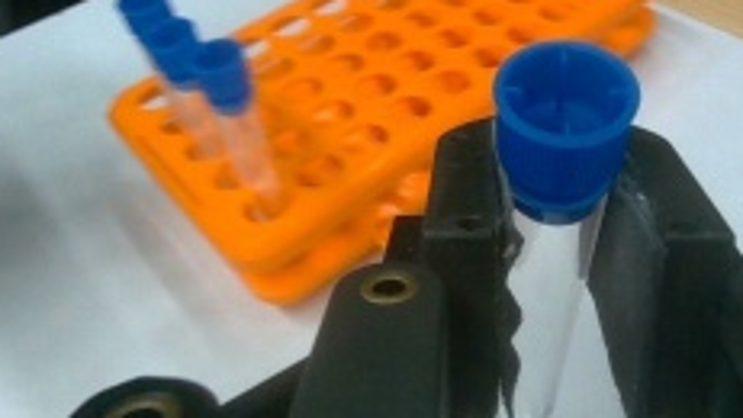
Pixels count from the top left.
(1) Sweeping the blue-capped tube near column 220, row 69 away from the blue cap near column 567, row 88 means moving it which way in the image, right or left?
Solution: left
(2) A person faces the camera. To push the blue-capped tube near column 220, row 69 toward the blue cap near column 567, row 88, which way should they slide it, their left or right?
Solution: left
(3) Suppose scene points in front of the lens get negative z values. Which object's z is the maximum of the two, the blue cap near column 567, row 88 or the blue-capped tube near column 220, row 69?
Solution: the blue cap
